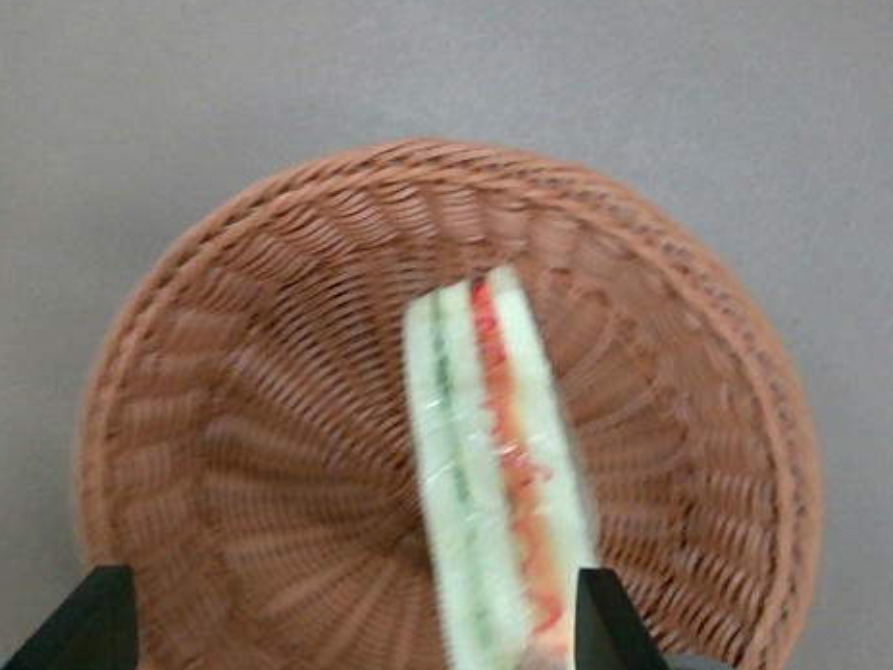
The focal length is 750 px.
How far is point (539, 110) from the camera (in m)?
0.314
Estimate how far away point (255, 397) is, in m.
0.334
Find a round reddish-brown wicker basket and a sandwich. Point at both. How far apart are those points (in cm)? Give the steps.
Round reddish-brown wicker basket: at (278, 445), depth ~ 33.6 cm
Sandwich: at (493, 484), depth ~ 24.4 cm
Difference across the image ~ 8.8 cm
Depth difference = 33.6 - 24.4 = 9.2 cm
Distance = sqrt(difference across the image**2 + depth difference**2) = sqrt(8.8**2 + 9.2**2) = 12.7 cm
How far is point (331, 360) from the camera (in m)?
0.327
